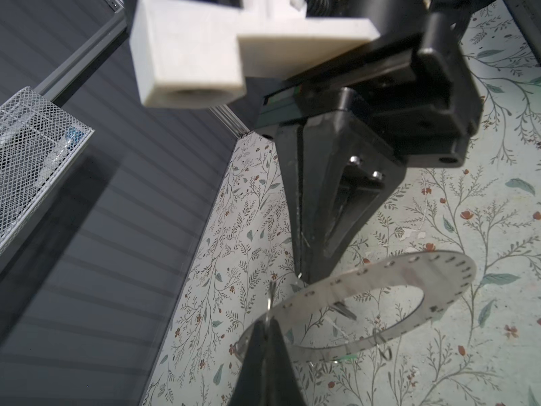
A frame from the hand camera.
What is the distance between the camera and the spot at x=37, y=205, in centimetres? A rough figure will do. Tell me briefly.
36 centimetres or so.

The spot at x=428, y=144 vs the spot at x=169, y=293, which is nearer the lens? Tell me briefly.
the spot at x=428, y=144

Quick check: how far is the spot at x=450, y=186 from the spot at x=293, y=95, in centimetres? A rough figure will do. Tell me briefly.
About 31 centimetres apart.

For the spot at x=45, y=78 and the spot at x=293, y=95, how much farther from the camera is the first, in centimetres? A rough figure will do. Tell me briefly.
Something like 35 centimetres.

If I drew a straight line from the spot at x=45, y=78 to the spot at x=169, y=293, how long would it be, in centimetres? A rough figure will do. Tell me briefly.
roughly 54 centimetres

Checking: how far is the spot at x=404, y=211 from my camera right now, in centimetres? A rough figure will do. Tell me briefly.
That's 34 centimetres.

